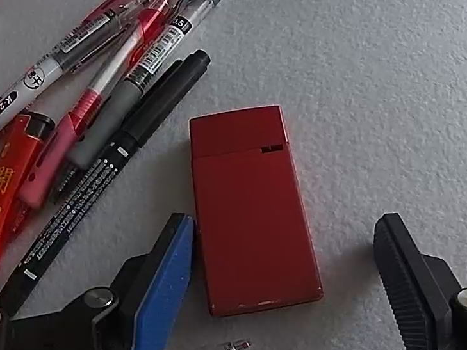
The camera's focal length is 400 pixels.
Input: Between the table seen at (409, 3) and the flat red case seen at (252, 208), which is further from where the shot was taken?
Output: The table.
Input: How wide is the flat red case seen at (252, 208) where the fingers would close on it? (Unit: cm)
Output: 3.4 cm.
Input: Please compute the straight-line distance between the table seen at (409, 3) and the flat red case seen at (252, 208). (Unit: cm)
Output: 13.1 cm.
